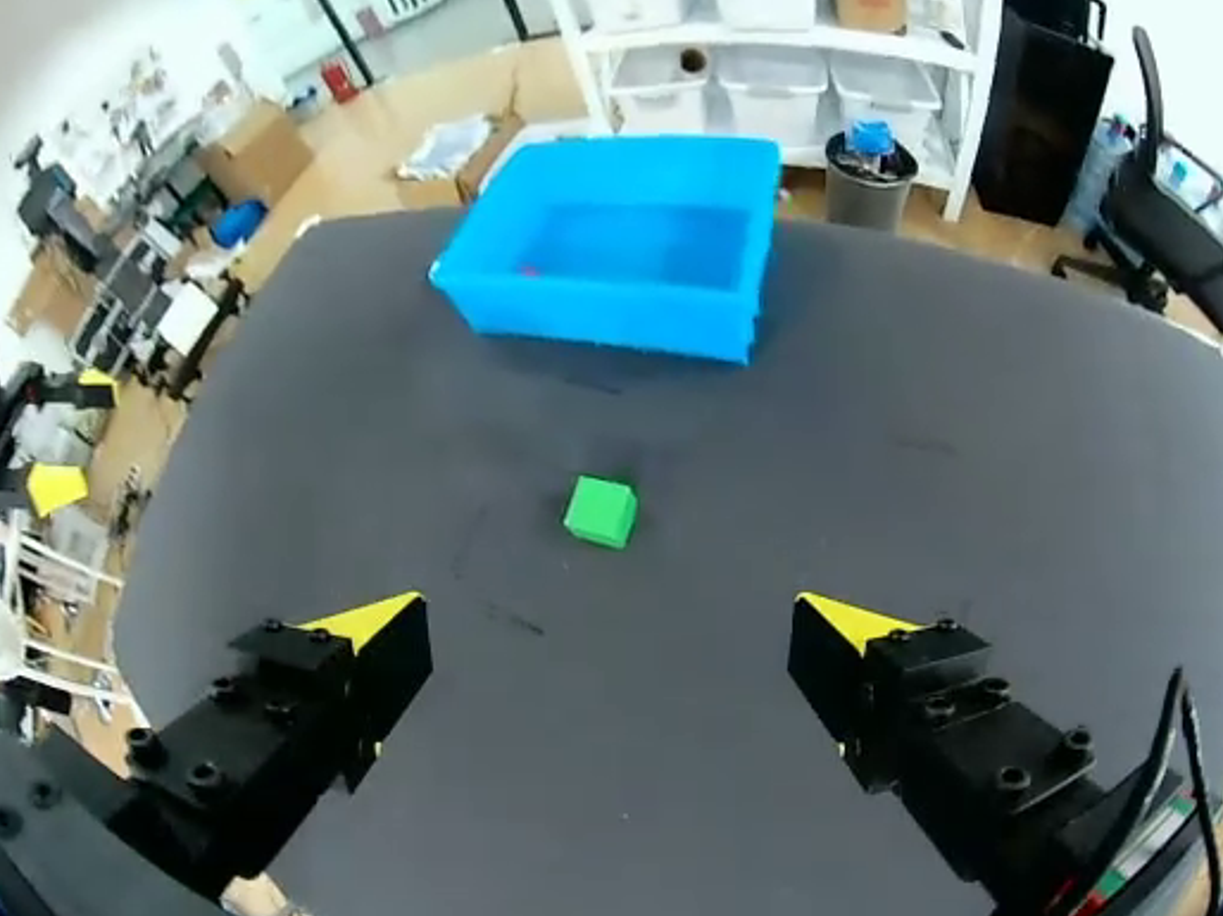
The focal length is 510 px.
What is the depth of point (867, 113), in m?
1.06
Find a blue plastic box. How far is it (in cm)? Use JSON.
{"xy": [619, 241], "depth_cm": 39.5}
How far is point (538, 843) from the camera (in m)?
0.21
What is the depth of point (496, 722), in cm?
24.9
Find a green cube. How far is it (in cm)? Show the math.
Location: (603, 507)
Endpoints: (569, 503), (633, 520)
Size in the image = √((633 - 569)² + (520 - 503)²) = 66 px
True size ≈ 3.6 cm
Depth = focal length × true size / size in the image = 510 × 3.6 / 66 = 27.8 cm
